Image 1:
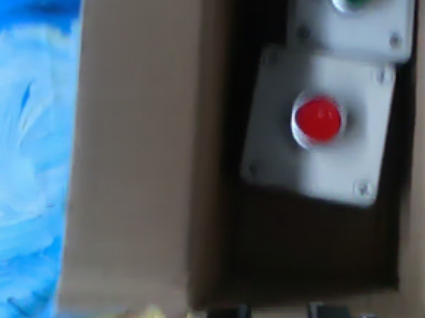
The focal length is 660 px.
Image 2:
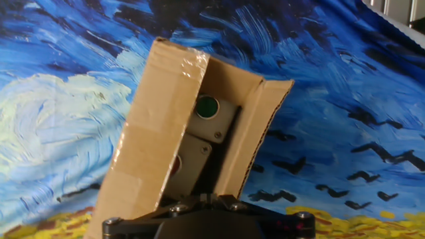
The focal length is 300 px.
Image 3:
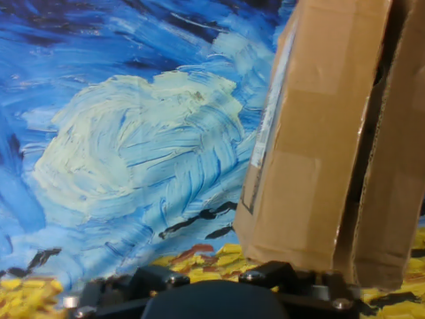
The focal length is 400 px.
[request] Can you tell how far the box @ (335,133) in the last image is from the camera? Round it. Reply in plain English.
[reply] Close to 27 centimeters.
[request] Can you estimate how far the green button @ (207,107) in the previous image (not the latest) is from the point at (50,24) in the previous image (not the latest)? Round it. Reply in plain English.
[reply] About 25 centimeters.
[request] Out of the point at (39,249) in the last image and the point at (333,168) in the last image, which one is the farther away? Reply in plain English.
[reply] The point at (39,249) in the last image is the farther one.
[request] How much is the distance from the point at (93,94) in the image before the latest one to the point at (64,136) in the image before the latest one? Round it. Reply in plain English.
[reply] Just about 7 centimeters.
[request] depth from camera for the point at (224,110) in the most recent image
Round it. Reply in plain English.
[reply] It's about 42 centimeters away.
